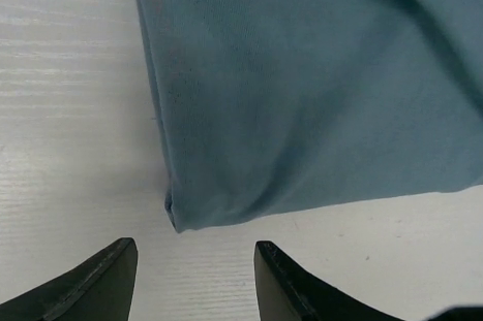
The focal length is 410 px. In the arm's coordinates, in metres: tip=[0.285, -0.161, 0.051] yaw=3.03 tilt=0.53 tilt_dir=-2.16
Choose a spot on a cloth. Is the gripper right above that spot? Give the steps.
Cloth: at (323, 76)
Spot straight below the gripper: (180, 216)
Error right in the image ≈ 0.061 m
Error up in the image ≈ 0.056 m
Image right, in the arm's axes = (cos(yaw), sin(yaw)) = (cos(3.03), sin(3.03)) = (-0.994, 0.111)
Image up, in the arm's axes = (-sin(yaw), cos(yaw)) = (-0.111, -0.994)
Move = error right × image right + error up × image up = 0.061 × (-0.994, 0.111) + 0.056 × (-0.111, -0.994) = (-0.067, -0.049) m
New position = tip + move = (0.285, -0.161) + (-0.067, -0.049) = (0.218, -0.210) m
Length of the move = √((-0.067)² + (-0.049)²) = 0.083 m
Lined up (within 0.02 m)? 0.083 ≥ 0.02, so no
